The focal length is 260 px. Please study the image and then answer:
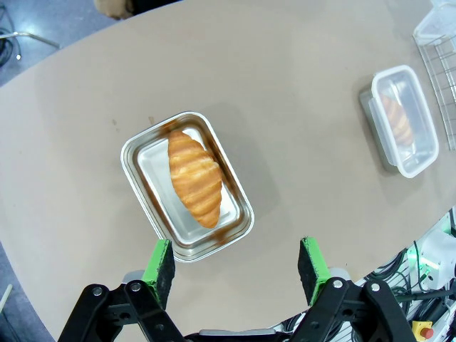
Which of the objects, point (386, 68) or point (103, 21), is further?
point (103, 21)

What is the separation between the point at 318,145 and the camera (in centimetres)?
40.5

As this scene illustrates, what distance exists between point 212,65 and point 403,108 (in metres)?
0.378

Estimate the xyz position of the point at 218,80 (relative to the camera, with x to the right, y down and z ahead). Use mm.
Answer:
(-14, -145, 380)

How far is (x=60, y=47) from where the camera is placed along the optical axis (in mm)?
1099

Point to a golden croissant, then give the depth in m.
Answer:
(195, 178), 0.337 m

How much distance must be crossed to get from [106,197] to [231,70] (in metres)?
0.276

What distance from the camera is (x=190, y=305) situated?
0.388m

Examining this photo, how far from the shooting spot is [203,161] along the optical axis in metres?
0.346

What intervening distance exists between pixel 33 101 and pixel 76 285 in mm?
323

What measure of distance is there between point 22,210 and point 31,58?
124.2cm

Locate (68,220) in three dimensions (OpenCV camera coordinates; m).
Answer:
(-0.256, 0.072, 0.357)

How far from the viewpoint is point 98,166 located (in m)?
0.362

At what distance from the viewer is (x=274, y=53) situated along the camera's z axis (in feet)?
1.279

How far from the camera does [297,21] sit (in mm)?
393

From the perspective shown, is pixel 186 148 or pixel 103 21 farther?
pixel 103 21

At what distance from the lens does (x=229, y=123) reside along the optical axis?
38.5cm

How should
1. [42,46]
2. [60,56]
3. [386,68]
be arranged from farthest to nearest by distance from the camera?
[42,46]
[386,68]
[60,56]
